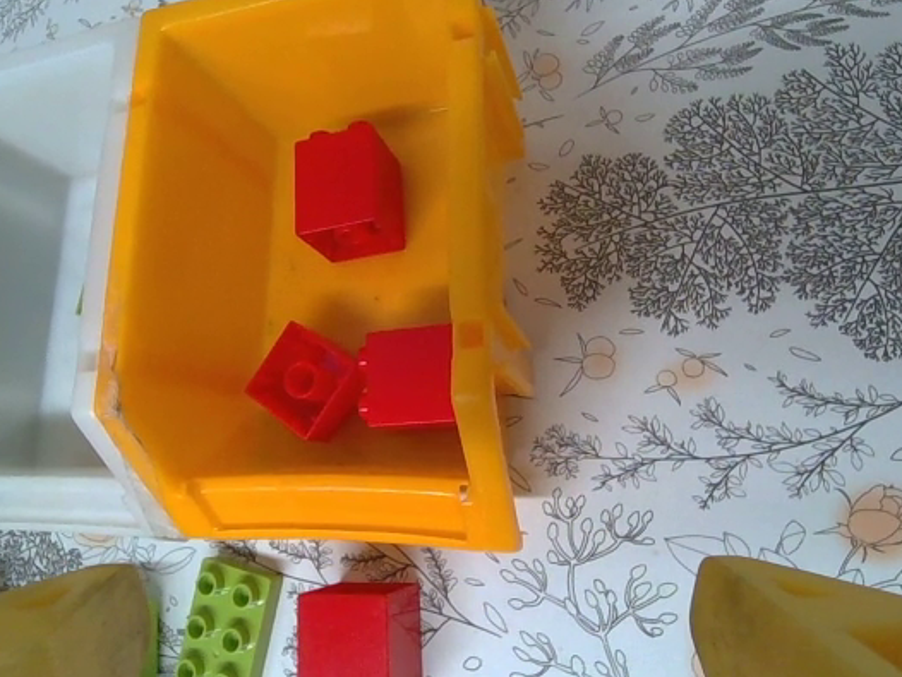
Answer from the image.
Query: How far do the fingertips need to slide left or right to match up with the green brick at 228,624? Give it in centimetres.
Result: left by 7 cm
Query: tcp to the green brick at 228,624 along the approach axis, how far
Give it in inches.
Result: 4 in
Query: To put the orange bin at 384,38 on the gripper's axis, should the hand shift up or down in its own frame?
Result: up
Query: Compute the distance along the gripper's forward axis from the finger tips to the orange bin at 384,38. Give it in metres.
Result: 0.18 m
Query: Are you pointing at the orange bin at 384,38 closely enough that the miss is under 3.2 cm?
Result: no
